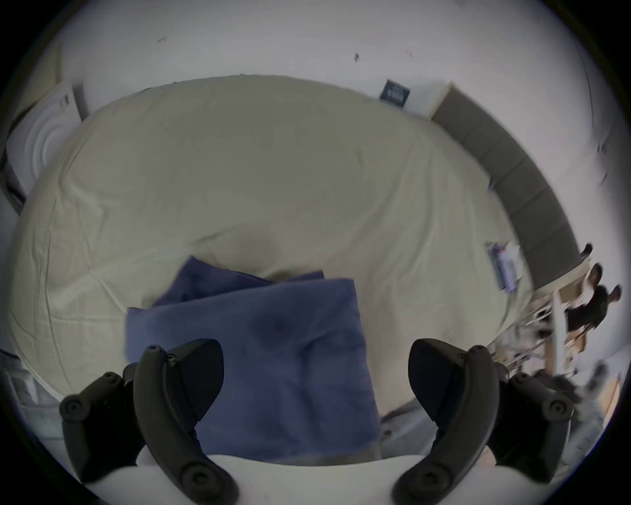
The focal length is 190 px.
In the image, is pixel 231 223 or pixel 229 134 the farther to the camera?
pixel 229 134

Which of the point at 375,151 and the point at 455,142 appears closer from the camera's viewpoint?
the point at 375,151

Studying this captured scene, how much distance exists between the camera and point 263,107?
0.441 meters

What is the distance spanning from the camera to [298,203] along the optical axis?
11.91 inches

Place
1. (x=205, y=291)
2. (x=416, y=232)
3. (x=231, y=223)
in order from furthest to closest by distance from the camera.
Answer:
(x=416, y=232), (x=231, y=223), (x=205, y=291)

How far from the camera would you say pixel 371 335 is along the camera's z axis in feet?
0.806

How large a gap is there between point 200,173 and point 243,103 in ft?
1.198

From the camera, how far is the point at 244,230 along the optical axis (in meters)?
0.249

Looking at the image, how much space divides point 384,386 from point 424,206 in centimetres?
44.8

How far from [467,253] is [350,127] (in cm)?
55.0

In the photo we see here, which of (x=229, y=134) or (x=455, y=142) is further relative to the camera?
(x=455, y=142)

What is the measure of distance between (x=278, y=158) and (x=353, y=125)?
40.3 cm

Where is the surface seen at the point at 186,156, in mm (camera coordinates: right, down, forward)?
(-246, -183, 270)

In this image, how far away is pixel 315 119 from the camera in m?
0.488

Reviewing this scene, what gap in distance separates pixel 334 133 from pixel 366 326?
0.502 m

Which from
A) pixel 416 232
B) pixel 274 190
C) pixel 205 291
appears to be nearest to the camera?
pixel 205 291

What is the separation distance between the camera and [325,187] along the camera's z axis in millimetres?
342

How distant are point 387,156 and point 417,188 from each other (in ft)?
0.464

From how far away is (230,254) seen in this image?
0.228 metres

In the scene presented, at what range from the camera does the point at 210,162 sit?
0.282 m

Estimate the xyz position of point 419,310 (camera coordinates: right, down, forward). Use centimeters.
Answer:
(19.0, 10.4, 29.7)

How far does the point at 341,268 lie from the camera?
27.6cm

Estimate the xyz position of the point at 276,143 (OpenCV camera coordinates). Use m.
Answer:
(-0.085, -0.244, 0.363)
